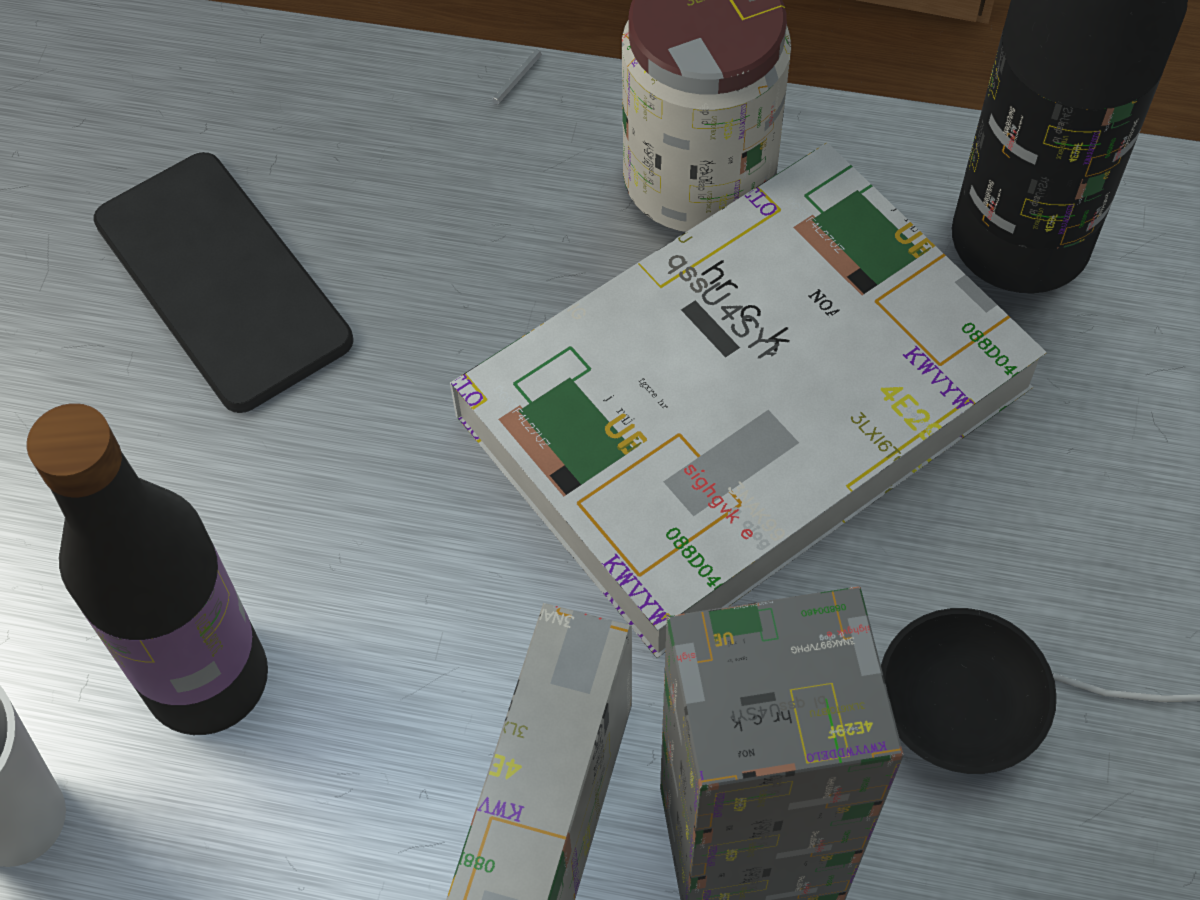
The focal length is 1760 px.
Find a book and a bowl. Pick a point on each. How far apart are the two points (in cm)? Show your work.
Book: at (744, 391), depth ≈ 86.9 cm
Bowl: at (969, 690), depth ≈ 82.4 cm
Difference in the image plane ≈ 17.4 cm
Depth difference = 86.9 − 82.4 = 4.5 cm
Total distance = √(difference in the image plane² + depth difference²) = √(17.4² + 4.5²) = 18.0 cm
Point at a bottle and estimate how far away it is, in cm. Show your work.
Pixel: (148, 578)
Edge pixels: (80, 608), (203, 526)
Span in pixels = √((203 − 80)² + (608 − 526)²) = 148 px
Physical span ≈ 5.8 cm
Depth = focal length × physical span ÷ span in pixels = 1760 × 5.8 ÷ 148 = 69.0 cm
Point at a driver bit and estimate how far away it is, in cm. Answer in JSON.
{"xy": [516, 76], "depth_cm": 100.7}
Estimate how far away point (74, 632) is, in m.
0.851
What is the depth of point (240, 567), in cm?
86.6
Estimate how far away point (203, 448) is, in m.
0.898
